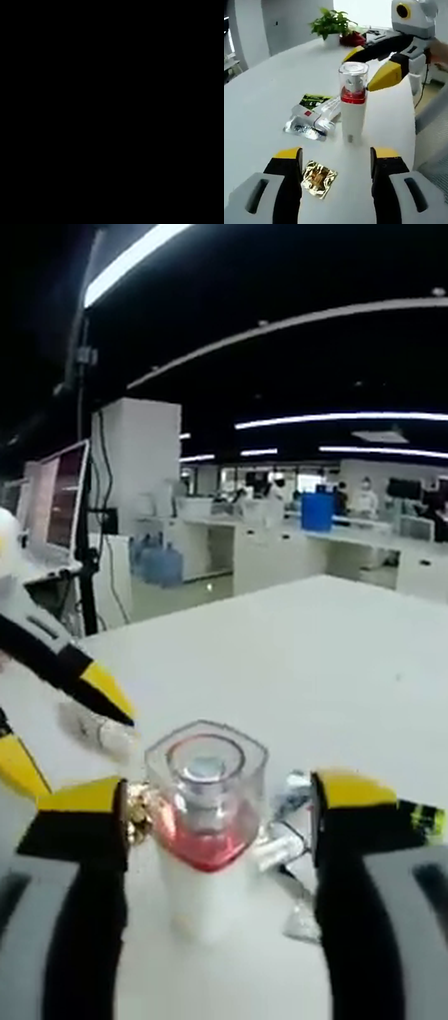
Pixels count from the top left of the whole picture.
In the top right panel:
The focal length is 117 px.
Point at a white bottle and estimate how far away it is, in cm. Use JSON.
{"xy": [352, 112], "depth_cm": 17.4}
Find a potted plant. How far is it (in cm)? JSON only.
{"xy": [332, 23], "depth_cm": 75.7}
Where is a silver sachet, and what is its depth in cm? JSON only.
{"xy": [302, 127], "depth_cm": 28.1}
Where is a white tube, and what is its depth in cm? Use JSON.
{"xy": [327, 113], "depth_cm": 28.6}
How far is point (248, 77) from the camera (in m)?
0.63
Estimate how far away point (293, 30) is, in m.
2.31
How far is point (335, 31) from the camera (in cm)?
82.3
